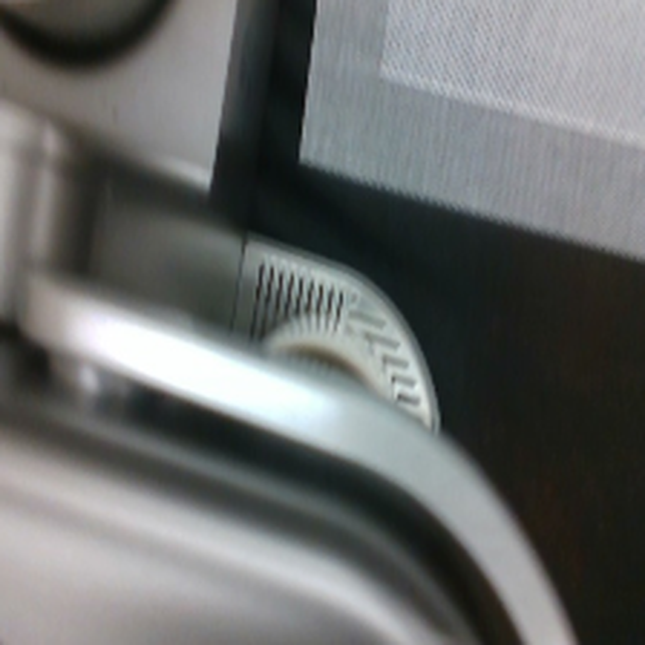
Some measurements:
Give the depth of pixel (332,326) relative to the camera.
14.7 inches
Is the distance from the camera to pixel (105,609) smaller than the distance from the camera to pixel (597,205)?
yes
How far does pixel (603,358) lie from the point of view of this shot?
16.3 inches
Given 30 inches, is pixel (237,30) nearer the camera than that?
yes
Camera distance of pixel (473,574)?
5.0 inches
What's the camera's distance to pixel (286,398)?
4.9 inches
Next, the distance between pixel (332,326) and pixel (603,358).
6.4 inches
